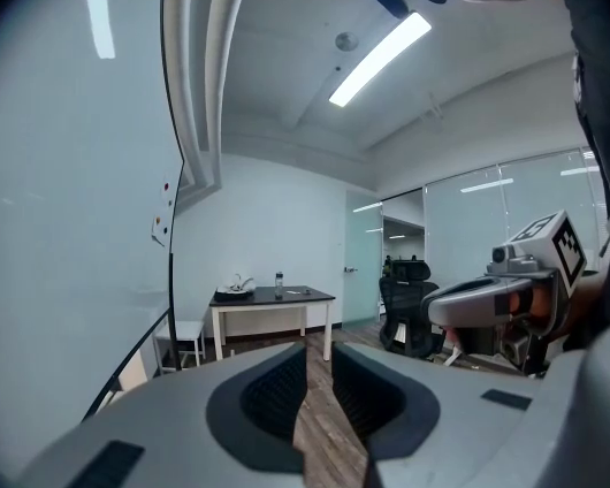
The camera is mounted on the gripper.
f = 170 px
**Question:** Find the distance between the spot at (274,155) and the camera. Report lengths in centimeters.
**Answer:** Approximately 245.8 cm.

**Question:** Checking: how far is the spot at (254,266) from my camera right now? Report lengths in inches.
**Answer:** Depth: 86.6 in.

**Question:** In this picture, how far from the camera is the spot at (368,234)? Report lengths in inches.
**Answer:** It's about 120.7 in away.

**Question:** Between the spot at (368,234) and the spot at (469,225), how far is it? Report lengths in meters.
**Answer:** Straight line: 1.645 m.

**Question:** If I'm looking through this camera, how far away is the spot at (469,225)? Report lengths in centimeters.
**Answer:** I'd say 169.2 cm.

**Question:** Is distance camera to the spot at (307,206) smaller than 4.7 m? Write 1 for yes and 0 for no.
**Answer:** 1

